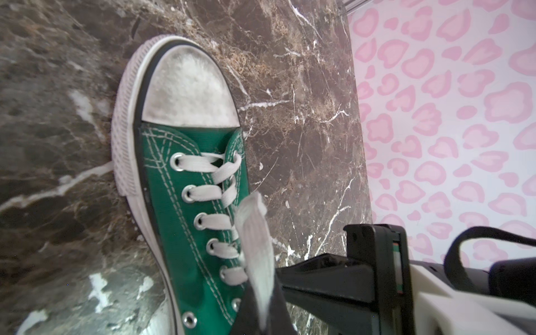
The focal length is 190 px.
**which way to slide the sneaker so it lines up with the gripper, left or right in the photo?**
Right.

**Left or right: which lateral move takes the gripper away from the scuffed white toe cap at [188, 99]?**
Right.

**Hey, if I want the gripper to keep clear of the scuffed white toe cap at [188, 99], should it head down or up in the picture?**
Down.

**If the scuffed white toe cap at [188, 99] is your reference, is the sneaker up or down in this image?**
Down.

